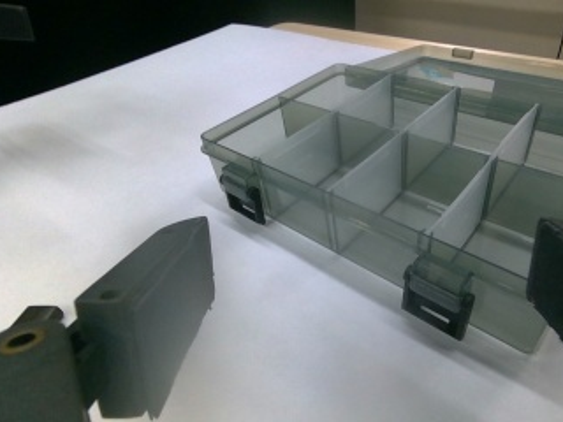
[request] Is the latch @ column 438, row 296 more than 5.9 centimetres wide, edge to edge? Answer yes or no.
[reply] no
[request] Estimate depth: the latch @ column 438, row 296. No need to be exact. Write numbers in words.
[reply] fourteen centimetres
